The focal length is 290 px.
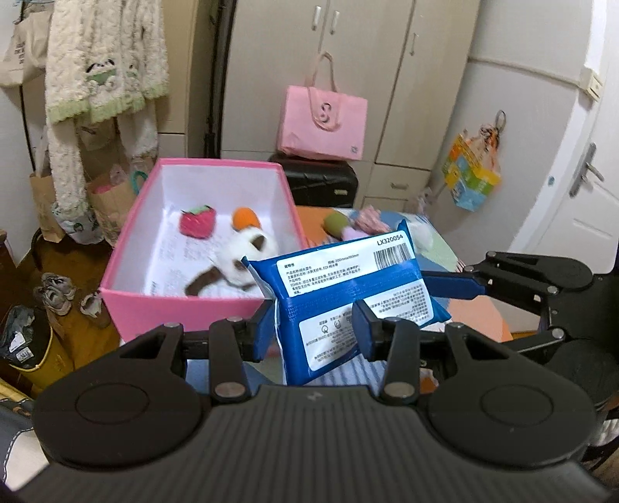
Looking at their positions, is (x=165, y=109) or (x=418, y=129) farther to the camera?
(x=418, y=129)

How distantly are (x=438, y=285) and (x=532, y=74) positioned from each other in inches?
42.12

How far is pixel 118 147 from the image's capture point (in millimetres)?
1056

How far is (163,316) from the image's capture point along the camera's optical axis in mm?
225

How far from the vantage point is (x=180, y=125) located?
1.103m

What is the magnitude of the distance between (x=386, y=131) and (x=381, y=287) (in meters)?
1.182

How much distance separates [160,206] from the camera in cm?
42.5

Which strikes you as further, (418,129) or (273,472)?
(418,129)

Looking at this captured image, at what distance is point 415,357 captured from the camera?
0.074m

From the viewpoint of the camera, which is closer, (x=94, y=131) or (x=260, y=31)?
(x=260, y=31)

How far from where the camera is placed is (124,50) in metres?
0.639

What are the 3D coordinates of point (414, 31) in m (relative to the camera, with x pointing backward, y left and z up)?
(-0.914, -0.421, 0.858)

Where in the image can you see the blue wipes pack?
(348,293)

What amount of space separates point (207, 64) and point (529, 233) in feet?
4.878

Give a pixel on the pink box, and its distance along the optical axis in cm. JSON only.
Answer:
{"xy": [128, 247], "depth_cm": 27.1}

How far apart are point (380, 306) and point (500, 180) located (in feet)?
3.376

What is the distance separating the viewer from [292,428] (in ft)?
0.154

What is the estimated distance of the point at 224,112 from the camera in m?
1.014

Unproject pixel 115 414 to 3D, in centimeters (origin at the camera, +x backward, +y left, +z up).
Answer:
(-4.2, 4.2, -3.8)
